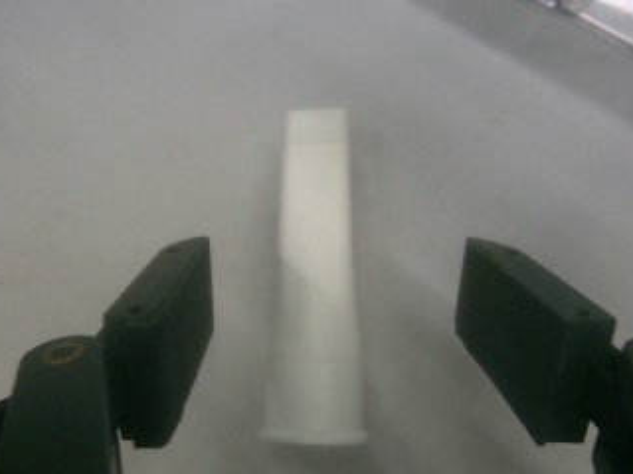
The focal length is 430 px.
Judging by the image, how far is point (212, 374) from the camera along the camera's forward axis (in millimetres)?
125

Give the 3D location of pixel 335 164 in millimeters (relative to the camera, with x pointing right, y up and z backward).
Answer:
(5, 20, -119)

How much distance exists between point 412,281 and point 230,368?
5.9 cm

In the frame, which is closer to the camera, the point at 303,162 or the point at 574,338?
the point at 574,338

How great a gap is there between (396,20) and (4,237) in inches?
6.24

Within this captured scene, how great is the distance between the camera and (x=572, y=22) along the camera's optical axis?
0.15 meters

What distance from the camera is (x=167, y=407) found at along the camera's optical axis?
6.8cm

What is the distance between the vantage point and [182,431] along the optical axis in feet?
0.40

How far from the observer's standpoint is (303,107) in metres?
0.15

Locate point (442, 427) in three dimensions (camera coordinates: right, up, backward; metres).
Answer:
(0.034, -0.051, -0.117)

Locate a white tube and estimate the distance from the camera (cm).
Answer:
[317,257], 11.0 cm

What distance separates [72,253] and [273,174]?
0.237 ft

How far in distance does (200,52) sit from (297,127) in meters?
0.06

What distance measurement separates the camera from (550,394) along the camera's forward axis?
71 millimetres

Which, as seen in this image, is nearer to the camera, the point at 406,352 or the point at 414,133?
the point at 406,352

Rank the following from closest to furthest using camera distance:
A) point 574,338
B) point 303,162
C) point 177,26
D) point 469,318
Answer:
1. point 574,338
2. point 469,318
3. point 303,162
4. point 177,26

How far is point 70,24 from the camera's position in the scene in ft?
0.55

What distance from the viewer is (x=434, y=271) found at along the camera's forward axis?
5.09 inches
